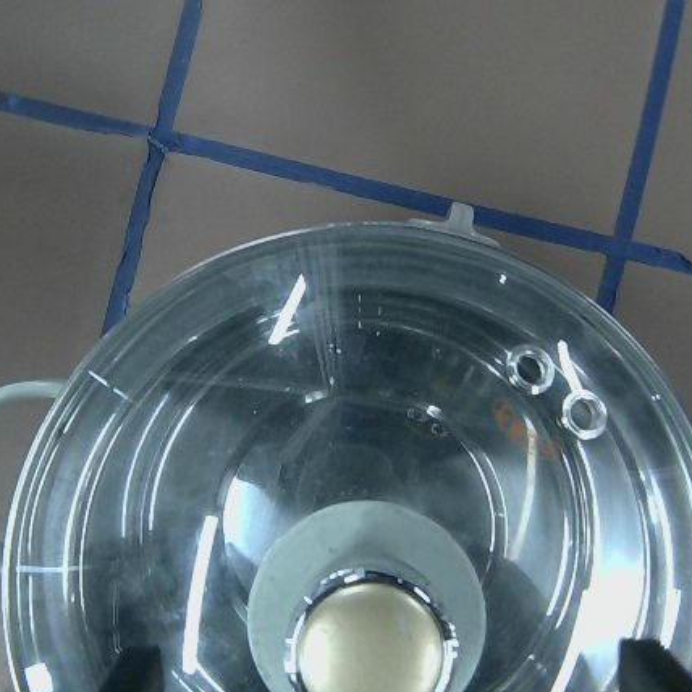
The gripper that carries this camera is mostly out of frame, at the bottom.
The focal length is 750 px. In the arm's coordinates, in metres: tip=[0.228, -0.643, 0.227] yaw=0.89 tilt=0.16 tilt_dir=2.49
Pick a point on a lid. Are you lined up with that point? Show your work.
Lid: pixel (317, 518)
Where the gripper would land: (378, 622)
Offset right in the picture ~ -0.016 m
Offset up in the picture ~ 0.023 m
Picture right, in the arm's axes = (cos(yaw), sin(yaw)) = (cos(0.89), sin(0.89)) = (0.629, 0.777)
Picture up, in the arm's axes = (-sin(yaw), cos(yaw)) = (-0.777, 0.629)
Move = offset right * picture right + offset up * picture up = -0.016 * (0.629, 0.777) + 0.023 * (-0.777, 0.629) = (-0.028, 0.002) m
New position = tip + move = (0.228, -0.643) + (-0.028, 0.002) = (0.200, -0.641) m
Distance to move = sqrt((-0.028)**2 + 0.002**2) = 0.028 m
Lined up (within 0.02 m)? 0.028 >= 0.02, so no
